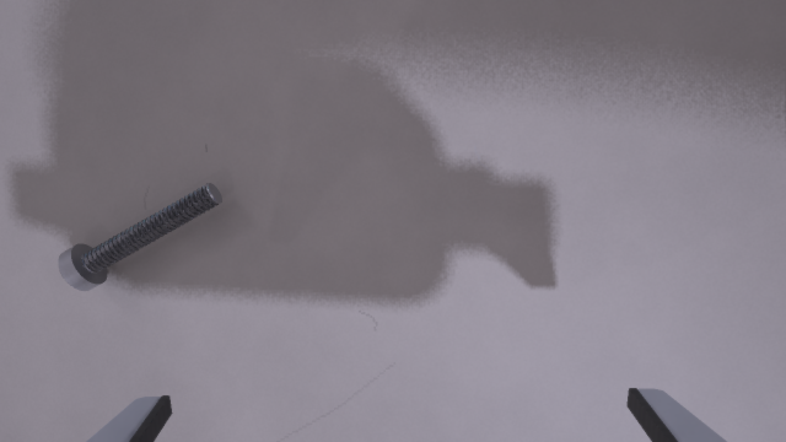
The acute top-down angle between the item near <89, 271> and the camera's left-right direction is 28°.
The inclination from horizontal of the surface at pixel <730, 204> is 0°.
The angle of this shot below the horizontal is 83°.
